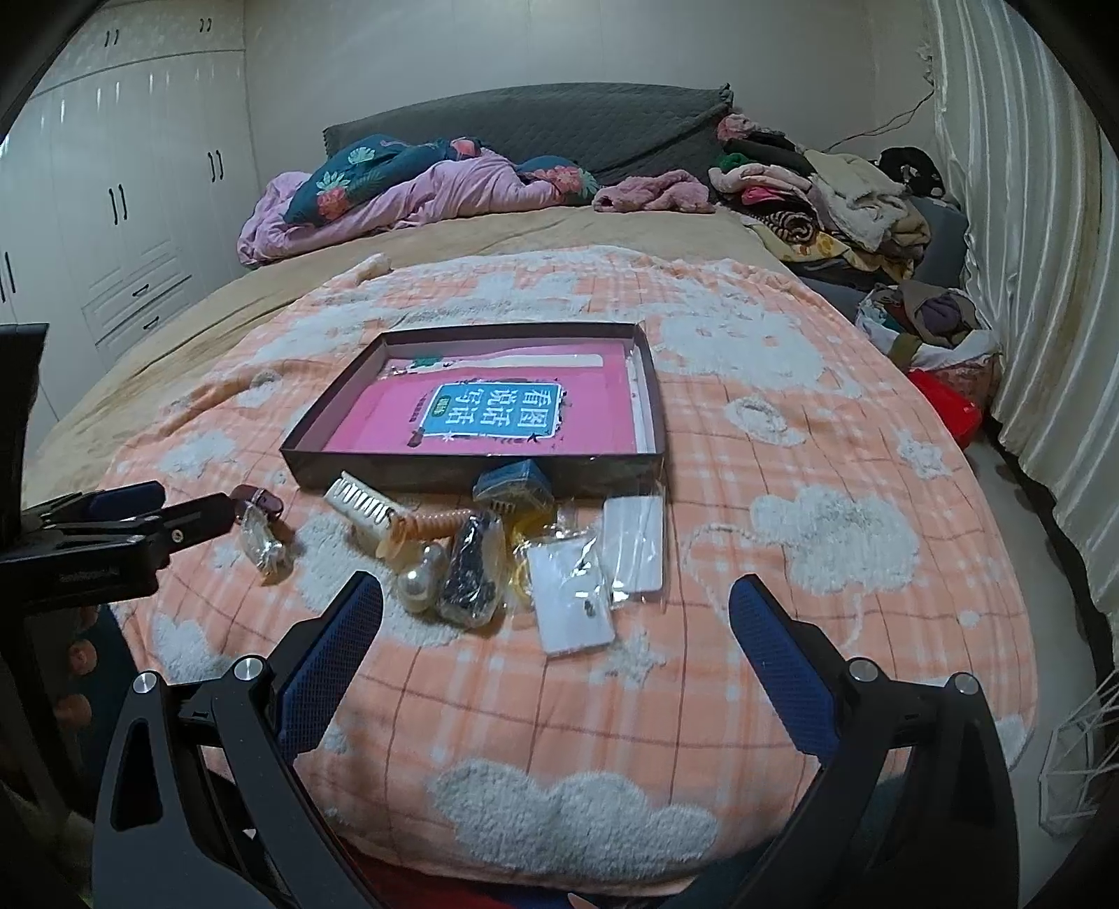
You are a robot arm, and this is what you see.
If you walked around to the far side and faced the camera, would the white earring card at pixel x=574, y=609 be on your left or right relative to the white comb clip?
[a] right
[b] left
Answer: b
If motion from the white earring card at pixel x=574, y=609's position to the white comb clip's position continued one more equal step, would it end up to the left or right of the white comb clip?
[a] right
[b] left
Answer: b
